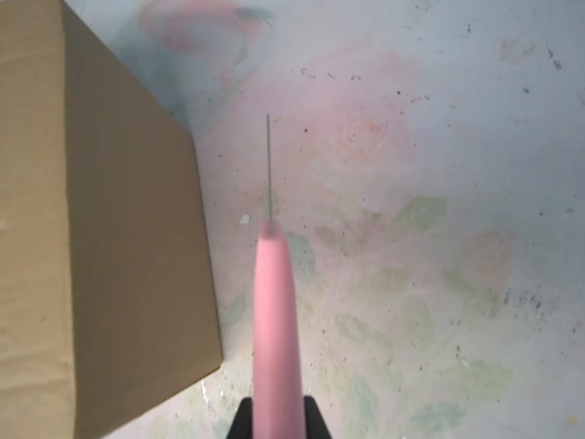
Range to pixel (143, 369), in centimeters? 16.5 cm.
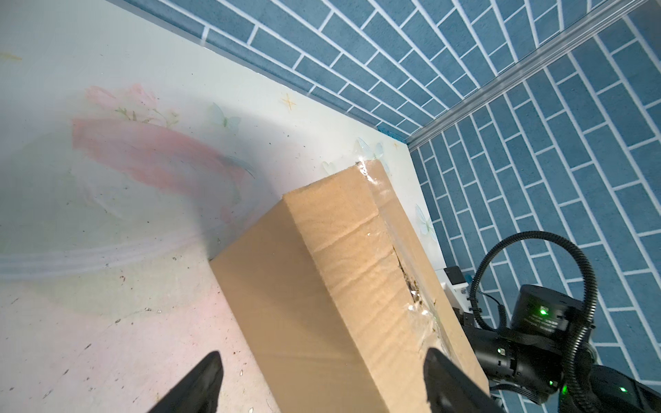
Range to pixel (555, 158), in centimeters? 54.2 cm.
